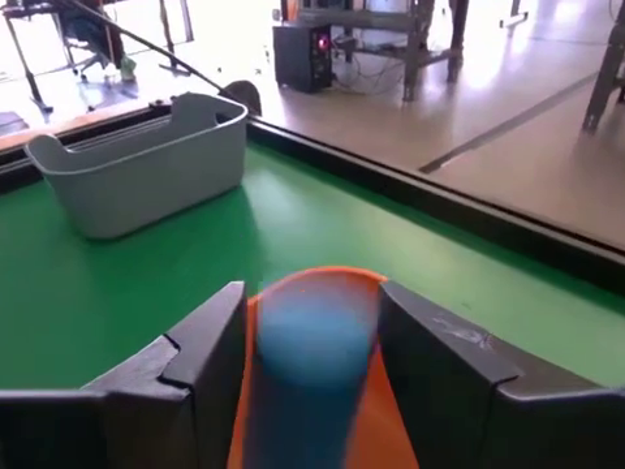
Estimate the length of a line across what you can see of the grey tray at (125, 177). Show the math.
Physical span: about 13.7 cm
Edge pixels: (54, 193), (245, 138)
Span in pixels = sqrt((245 - 54)^2 + (193 - 138)^2) = 199 px
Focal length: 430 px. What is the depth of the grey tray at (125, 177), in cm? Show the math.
Depth = focal length * physical span / span in pixels = 430 * 13.7 / 199 = 29.6 cm
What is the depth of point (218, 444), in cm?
7.3
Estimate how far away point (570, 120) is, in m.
2.485
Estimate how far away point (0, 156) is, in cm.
41.0
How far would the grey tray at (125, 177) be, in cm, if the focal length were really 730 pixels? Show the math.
Depth = focal length * physical span / span in pixels = 730 * 13.7 / 199 = 50.3 cm
